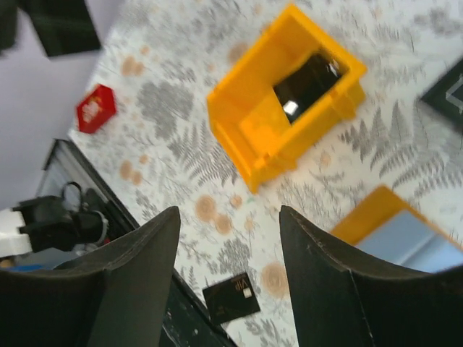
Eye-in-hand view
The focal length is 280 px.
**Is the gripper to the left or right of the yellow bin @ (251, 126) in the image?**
left

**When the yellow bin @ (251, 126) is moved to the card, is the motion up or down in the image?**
down

